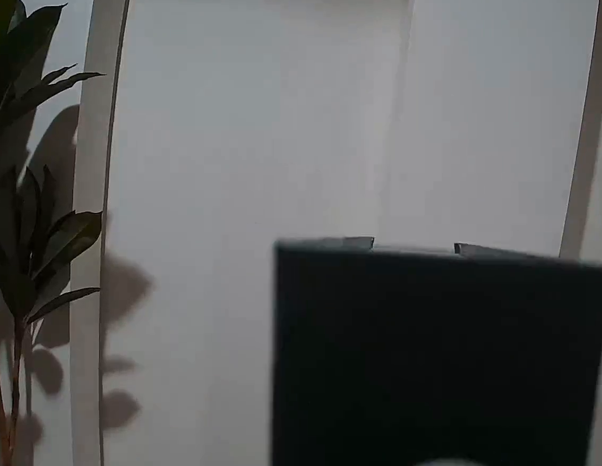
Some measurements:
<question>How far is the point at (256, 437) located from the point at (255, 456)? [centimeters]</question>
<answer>It comes to 6.4 cm.</answer>
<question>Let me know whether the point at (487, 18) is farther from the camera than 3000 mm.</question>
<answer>No</answer>
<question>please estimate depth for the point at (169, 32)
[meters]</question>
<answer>Around 1.565 m.</answer>
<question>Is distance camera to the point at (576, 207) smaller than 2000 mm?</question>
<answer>Yes</answer>
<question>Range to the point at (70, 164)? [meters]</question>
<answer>Its depth is about 1.399 m.</answer>
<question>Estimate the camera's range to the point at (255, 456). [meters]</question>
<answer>Looks like 1.602 m.</answer>
